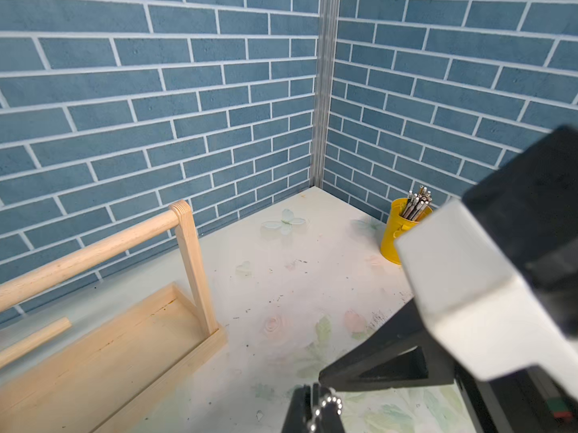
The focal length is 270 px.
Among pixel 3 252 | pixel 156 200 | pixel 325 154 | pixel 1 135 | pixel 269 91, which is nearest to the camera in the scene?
pixel 1 135

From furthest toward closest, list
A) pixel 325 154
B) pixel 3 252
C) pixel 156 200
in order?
pixel 325 154 → pixel 156 200 → pixel 3 252

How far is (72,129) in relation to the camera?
1.522 feet

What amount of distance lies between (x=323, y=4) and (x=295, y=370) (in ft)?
2.493

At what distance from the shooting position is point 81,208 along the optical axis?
512 mm

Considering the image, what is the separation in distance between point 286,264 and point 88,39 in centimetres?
47.3

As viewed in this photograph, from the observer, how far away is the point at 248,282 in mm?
554

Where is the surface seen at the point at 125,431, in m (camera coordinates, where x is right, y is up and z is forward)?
(-0.211, -0.262, 0.350)

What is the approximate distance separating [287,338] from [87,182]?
430 mm

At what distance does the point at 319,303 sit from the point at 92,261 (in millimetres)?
370

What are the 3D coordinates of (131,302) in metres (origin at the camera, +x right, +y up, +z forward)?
(-0.288, -0.151, 0.515)

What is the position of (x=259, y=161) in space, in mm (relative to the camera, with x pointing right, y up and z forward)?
(-76, 135, 750)

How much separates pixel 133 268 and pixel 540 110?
2.703 feet

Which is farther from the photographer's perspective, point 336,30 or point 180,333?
point 336,30

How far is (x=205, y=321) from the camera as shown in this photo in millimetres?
408

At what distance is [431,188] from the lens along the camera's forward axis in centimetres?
63.8

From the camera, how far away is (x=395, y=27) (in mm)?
595

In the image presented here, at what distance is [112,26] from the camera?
45.1 cm

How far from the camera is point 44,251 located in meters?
0.498

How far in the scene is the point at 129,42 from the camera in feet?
1.551

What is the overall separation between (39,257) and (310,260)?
489mm

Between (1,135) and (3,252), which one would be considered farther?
(3,252)

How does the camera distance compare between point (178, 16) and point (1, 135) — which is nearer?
point (1, 135)
